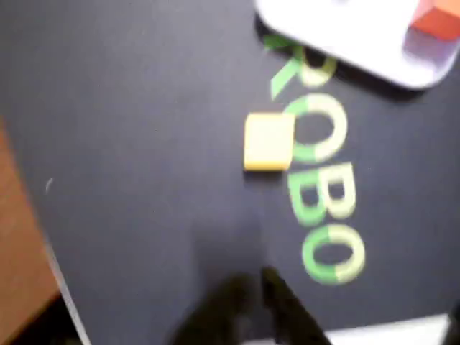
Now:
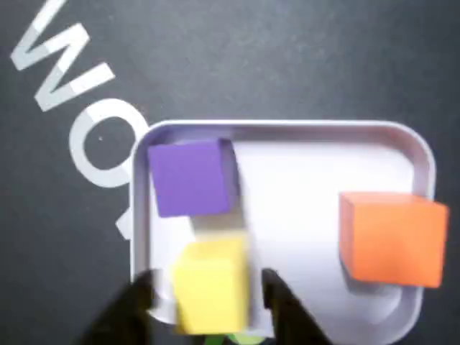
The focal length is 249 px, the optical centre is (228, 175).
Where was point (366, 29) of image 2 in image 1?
out of view
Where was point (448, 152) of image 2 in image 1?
out of view
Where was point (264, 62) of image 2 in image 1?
out of view
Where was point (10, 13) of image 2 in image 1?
out of view
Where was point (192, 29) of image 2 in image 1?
out of view
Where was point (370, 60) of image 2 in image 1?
out of view
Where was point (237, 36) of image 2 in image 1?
out of view
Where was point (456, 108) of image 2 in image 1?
out of view
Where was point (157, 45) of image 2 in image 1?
out of view
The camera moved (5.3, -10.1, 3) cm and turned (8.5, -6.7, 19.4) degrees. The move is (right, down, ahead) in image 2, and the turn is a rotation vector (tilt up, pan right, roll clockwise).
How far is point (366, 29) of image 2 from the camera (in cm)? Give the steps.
In image 1: out of view, so can't triangulate
Estimated depth ≈ 11.4 cm
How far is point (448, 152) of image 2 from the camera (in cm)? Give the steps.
In image 1: out of view, so can't triangulate
Estimated depth ≈ 11.4 cm
